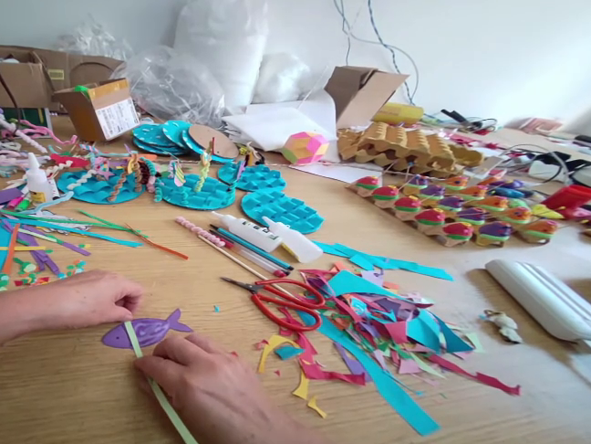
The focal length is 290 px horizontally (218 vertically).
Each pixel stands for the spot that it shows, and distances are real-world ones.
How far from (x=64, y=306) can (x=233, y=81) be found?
0.922 metres

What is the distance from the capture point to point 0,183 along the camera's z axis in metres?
0.317

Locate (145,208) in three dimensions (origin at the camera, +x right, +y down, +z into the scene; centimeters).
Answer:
(-22.3, -3.1, 40.6)

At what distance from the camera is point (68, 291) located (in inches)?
6.44

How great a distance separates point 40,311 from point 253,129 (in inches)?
28.99

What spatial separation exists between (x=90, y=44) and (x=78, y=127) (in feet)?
1.240

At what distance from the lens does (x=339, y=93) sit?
1.049 meters

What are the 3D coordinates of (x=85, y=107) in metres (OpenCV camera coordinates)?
(-0.391, -0.309, 0.469)

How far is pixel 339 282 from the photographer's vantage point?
419 millimetres

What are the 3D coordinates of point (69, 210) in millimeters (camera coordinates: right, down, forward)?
(-313, -27, 333)

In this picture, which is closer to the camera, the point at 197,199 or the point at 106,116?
the point at 197,199

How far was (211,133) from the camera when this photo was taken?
26.95 inches

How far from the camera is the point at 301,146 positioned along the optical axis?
70.8cm

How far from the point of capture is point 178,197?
1.483ft

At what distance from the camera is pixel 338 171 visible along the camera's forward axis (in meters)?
0.786

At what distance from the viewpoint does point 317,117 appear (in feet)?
3.023

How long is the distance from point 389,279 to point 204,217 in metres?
0.274

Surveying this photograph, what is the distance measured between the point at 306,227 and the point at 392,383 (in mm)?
274

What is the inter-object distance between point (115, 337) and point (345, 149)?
0.790m
